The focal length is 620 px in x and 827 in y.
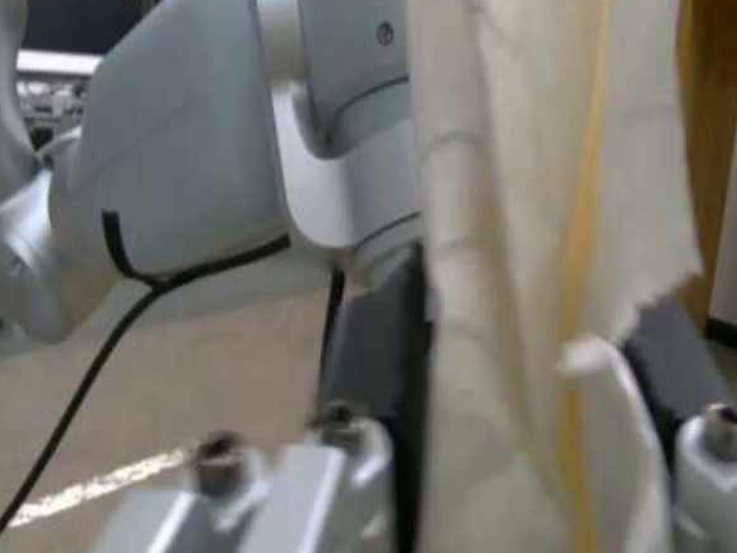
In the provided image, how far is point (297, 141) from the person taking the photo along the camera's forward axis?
0.23 meters

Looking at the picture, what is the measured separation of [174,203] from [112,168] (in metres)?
0.05

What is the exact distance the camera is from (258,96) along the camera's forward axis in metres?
0.29

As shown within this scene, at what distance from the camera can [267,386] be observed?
1377 millimetres

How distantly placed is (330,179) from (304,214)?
1.3 cm

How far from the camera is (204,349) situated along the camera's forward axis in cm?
154.1

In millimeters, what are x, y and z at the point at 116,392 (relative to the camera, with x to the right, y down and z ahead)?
(-511, 179, 1347)

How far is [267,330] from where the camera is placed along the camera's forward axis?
166.3cm

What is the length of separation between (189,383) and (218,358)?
0.13m

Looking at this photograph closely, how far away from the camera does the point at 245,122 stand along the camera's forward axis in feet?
0.98

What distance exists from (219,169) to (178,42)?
1.94 inches

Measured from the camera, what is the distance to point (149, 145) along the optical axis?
33.7 cm

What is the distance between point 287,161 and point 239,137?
0.08 meters

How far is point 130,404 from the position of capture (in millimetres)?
1300

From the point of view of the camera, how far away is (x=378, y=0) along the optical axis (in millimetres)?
213

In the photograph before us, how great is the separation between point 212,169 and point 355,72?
0.12m

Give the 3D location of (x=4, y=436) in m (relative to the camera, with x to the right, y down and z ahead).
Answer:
(-0.645, 0.216, 1.200)

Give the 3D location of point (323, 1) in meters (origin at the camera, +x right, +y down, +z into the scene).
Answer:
(-0.015, -0.072, 0.222)
